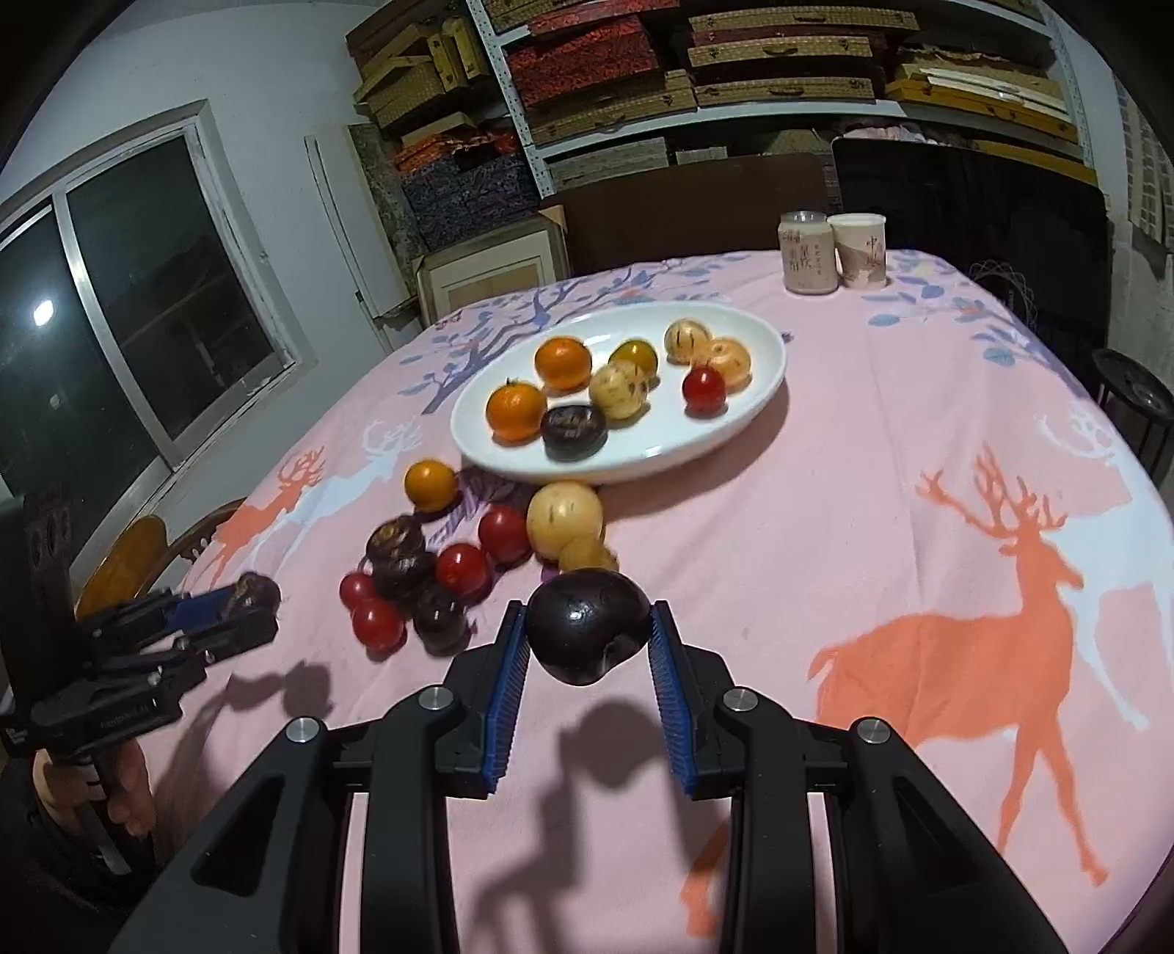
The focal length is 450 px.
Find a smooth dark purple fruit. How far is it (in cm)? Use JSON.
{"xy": [588, 621], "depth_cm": 10.8}
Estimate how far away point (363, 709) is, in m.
0.200
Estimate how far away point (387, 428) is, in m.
0.452
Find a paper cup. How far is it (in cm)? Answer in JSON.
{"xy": [858, 230], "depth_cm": 36.4}
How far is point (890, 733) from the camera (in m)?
0.062
